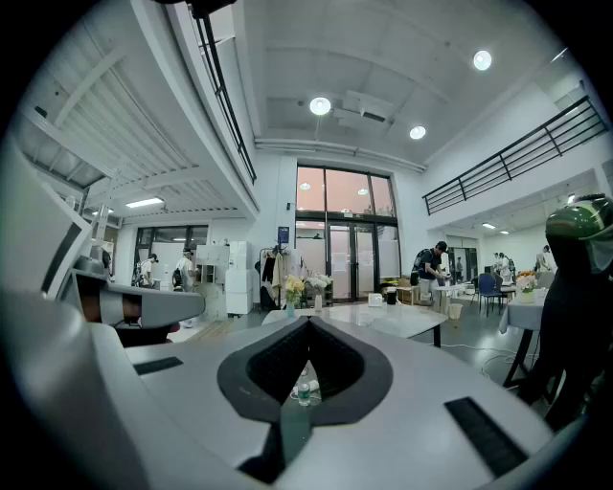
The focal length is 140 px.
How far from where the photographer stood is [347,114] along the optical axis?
3100 millimetres

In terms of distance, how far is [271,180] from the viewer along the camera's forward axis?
13.256 ft

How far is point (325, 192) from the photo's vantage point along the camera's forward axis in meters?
4.502

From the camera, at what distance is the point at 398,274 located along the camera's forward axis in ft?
14.446

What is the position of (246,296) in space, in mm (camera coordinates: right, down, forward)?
(-1413, 1105, 2990)

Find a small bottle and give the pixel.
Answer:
(303, 390)

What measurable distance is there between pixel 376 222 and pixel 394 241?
0.930 m

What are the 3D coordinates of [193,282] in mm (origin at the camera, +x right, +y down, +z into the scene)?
(-2656, 825, 2746)

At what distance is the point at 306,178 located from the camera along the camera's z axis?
4520 millimetres

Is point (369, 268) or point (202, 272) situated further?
point (369, 268)

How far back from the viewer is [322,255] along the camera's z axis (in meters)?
4.168

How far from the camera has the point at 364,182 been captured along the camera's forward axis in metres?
4.859

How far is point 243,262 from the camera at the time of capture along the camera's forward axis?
316.3cm

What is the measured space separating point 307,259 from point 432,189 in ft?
17.299

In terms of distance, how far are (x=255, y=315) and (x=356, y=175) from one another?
5.442m

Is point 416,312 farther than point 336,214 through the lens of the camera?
No

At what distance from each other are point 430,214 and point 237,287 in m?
6.587
